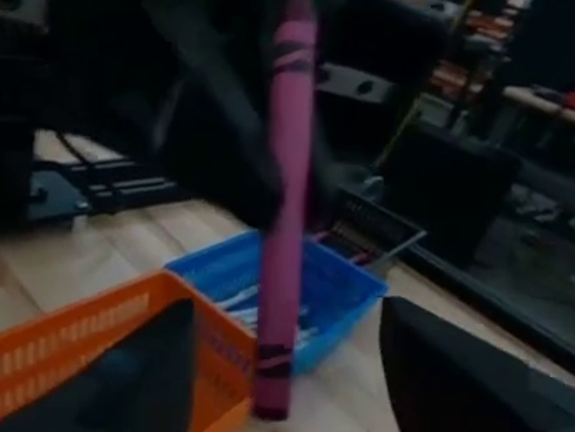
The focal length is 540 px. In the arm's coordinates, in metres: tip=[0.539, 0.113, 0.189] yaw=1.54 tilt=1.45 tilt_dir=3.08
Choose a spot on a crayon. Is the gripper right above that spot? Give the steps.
Crayon: pixel (283, 271)
Going straight down, the gripper lands at: (287, 322)
Gap right in the picture ≈ -0.003 m
Gap up in the picture ≈ 0.007 m
Picture right, in the arm's axes = (cos(yaw), sin(yaw)) = (cos(1.54), sin(1.54)) = (0.031, 1.000)
Picture up, in the arm's axes = (-sin(yaw), cos(yaw)) = (-1.000, 0.031)
Move = gap right * picture right + gap up * picture up = -0.003 * (0.031, 1.000) + 0.007 * (-1.000, 0.031) = (-0.007, -0.003) m
Target = tip + move = (0.539, 0.113) + (-0.007, -0.003) = (0.532, 0.110) m
Length of the move = sqrt((-0.007)^2 + (-0.003)^2) = 0.008 m
Lined up (within 0.02 m)? 0.008 < 0.02, so yes
